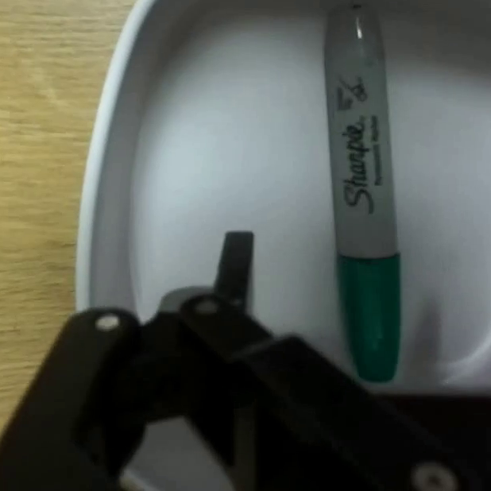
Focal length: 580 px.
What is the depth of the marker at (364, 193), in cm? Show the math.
Actual size ≈ 2.3 cm
Edges: (332, 196), (393, 191)
Apparent size = √((393 − 332)² + (196 − 191)²) = 61 px
Distance from the camera = focal length × actual size ÷ apparent size = 580 × 2.3 ÷ 61 = 21.9 cm
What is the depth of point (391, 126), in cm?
22.1
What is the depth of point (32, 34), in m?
0.197
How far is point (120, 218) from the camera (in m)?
0.201
